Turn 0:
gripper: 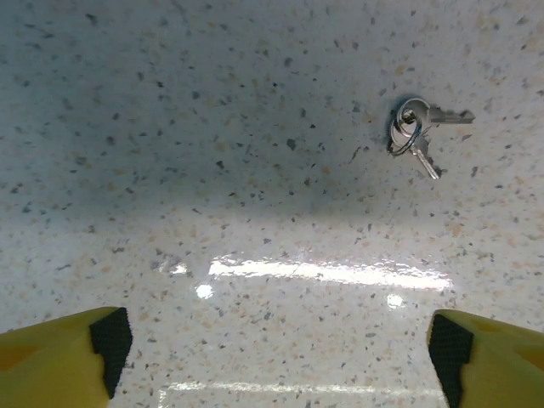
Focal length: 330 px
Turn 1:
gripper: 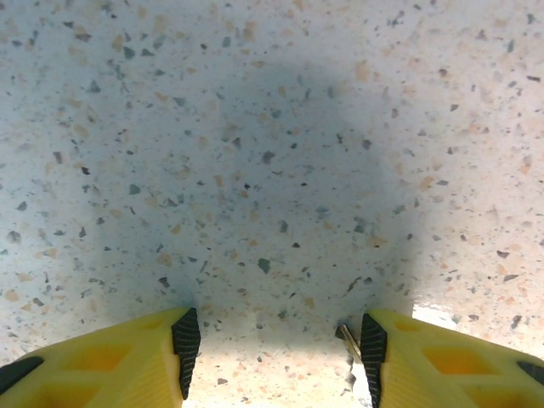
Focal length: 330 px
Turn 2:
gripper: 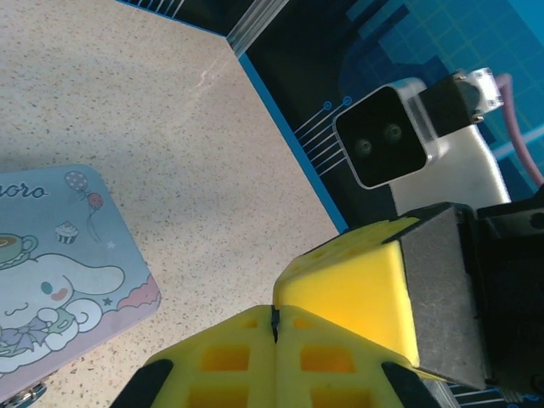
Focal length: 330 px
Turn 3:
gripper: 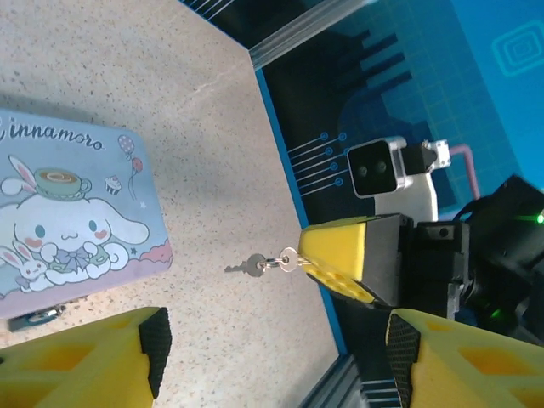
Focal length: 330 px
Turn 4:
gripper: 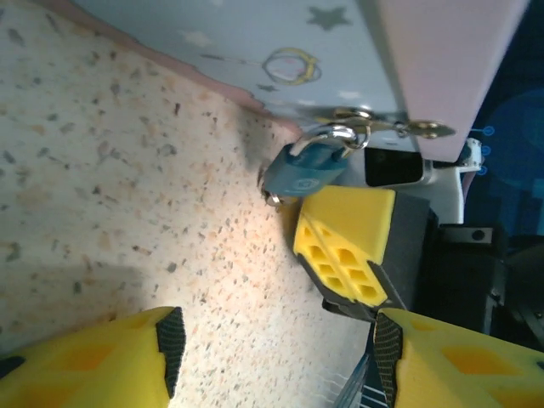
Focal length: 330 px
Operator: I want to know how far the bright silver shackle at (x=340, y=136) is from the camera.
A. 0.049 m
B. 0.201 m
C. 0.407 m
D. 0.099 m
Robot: D
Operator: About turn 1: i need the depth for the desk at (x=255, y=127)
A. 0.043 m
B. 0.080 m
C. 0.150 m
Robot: B
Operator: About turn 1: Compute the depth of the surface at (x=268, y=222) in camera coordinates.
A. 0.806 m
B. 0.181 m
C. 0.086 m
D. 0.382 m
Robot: C
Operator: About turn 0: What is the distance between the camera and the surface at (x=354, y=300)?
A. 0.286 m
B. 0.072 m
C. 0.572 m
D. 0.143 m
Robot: D
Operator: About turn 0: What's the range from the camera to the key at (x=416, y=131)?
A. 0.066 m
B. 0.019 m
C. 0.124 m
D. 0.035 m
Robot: C
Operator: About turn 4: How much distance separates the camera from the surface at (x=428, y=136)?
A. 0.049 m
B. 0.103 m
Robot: B
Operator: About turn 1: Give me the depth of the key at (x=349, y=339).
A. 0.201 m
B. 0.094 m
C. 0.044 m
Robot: B
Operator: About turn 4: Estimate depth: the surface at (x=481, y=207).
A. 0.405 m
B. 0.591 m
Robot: B
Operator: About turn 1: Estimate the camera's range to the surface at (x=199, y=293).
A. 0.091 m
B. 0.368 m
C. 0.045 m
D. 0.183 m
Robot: A
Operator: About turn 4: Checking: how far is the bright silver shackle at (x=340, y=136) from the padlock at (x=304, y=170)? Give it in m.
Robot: 0.019 m
